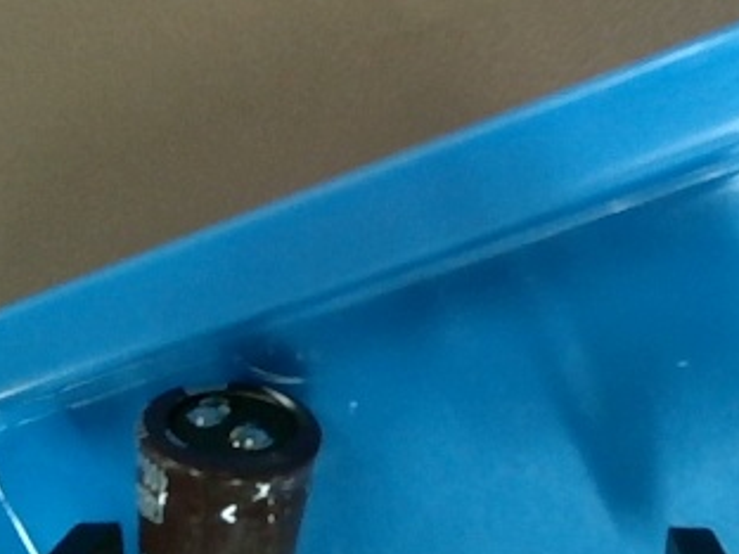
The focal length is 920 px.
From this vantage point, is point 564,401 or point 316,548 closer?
point 564,401

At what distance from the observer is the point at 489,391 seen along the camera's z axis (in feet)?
0.514

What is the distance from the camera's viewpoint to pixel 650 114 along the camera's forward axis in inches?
4.23

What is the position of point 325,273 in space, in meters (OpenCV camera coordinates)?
(-0.006, -0.001, 0.123)

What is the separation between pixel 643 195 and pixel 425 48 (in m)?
0.041

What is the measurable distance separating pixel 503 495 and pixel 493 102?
6.9 cm

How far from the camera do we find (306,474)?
0.149 m

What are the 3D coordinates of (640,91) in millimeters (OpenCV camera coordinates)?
(32, -22, 107)

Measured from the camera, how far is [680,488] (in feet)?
0.507

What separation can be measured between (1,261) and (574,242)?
10.3cm

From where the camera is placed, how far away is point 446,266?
5.98 inches

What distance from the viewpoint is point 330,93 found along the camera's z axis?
14.9 centimetres

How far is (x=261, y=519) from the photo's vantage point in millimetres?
145

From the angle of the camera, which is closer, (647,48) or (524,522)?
(647,48)

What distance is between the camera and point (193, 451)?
146mm

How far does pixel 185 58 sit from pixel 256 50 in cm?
1.2

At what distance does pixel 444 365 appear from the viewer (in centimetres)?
15.7

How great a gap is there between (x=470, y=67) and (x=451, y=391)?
0.055 meters

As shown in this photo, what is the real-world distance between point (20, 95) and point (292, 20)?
0.051 meters

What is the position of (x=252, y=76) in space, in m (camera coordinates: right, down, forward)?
(-0.019, -0.033, 0.151)

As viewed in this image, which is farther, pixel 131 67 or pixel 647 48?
pixel 131 67
